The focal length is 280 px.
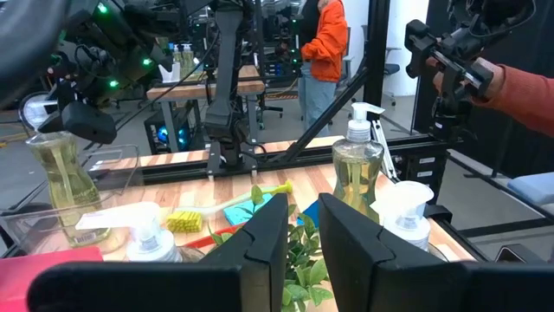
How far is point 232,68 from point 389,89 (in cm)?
342.9

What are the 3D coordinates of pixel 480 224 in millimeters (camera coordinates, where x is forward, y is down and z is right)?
(1712, 408, 1246)

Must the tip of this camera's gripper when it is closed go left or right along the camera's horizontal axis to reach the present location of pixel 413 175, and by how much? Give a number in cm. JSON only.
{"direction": "right", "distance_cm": 36.5}

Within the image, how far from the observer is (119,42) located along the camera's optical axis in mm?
387

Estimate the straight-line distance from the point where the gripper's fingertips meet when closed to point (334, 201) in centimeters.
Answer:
1.7

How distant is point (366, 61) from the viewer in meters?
0.645

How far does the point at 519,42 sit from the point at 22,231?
8.731 feet

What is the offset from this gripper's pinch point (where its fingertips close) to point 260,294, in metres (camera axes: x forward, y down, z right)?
(-0.062, 0.004, -0.013)

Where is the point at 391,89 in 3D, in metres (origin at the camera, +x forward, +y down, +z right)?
(3.605, -0.891, 1.455)

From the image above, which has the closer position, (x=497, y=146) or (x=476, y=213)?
(x=476, y=213)

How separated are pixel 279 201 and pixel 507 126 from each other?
8.485ft

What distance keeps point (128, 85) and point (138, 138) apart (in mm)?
3276

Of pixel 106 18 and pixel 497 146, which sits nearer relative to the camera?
pixel 106 18

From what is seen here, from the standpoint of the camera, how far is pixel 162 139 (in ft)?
8.074

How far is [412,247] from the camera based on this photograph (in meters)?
0.064

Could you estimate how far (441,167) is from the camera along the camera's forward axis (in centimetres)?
78.1

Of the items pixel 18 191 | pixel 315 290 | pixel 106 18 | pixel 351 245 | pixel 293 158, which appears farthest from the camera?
pixel 18 191

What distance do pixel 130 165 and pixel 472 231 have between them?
6.053 ft

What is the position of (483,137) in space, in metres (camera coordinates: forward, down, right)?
(2.261, -0.174, 1.667)

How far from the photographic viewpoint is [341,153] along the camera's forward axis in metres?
0.347

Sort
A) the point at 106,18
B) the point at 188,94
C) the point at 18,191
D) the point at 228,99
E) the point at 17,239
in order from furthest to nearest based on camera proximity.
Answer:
1. the point at 18,191
2. the point at 188,94
3. the point at 228,99
4. the point at 17,239
5. the point at 106,18

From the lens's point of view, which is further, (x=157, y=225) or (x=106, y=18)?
(x=106, y=18)

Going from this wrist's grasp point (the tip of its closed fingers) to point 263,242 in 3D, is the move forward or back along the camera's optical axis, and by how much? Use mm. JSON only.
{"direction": "back", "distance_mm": 43}

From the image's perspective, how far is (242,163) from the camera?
710mm

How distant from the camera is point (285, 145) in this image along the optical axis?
0.854m

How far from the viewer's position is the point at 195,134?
9.173ft

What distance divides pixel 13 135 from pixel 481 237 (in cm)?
528.7
